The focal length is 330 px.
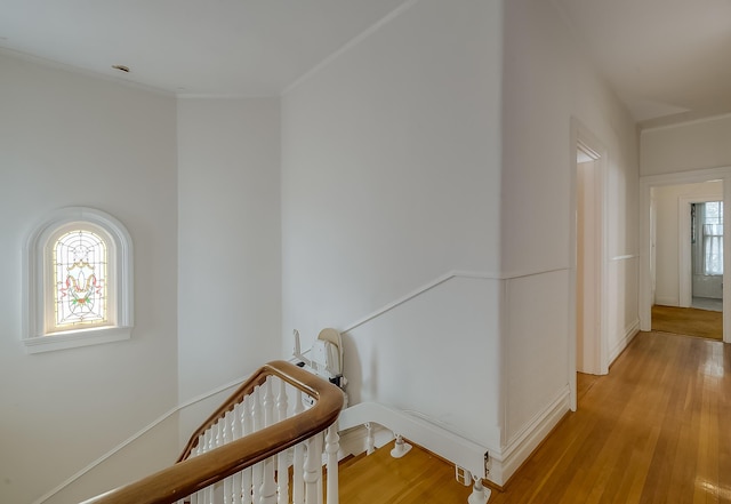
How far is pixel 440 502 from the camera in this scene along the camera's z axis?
170cm

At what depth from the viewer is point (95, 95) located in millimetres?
3145

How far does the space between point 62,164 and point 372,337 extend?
318 cm

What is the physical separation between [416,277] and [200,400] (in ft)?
9.71

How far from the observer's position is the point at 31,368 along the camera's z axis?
286 centimetres

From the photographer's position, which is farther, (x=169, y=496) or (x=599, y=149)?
(x=599, y=149)

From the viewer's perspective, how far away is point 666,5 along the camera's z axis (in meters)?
2.22

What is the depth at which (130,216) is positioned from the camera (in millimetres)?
3320

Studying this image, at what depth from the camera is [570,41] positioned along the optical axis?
2.47 metres

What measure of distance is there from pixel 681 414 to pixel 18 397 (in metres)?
5.25

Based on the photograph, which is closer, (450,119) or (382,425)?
(450,119)

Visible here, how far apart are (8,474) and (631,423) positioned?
4.85 m

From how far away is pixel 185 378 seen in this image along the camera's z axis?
3605 millimetres

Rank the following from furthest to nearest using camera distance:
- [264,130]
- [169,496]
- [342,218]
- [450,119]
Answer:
[264,130] > [342,218] > [450,119] > [169,496]

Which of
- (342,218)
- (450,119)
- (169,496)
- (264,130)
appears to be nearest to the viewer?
(169,496)

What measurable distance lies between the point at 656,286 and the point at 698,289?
4.40 ft

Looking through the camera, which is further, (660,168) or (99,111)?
(660,168)

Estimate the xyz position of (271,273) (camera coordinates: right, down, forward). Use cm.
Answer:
(-109, 25, 381)

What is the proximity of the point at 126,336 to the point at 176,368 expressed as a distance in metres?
0.62

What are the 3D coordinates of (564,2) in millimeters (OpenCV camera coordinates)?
(1334, -1666, 2211)

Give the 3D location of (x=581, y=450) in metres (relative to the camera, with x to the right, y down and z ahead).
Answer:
(1.33, 1.22, 2.03)

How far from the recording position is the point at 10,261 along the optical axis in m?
2.78

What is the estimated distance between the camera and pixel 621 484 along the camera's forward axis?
5.73 ft
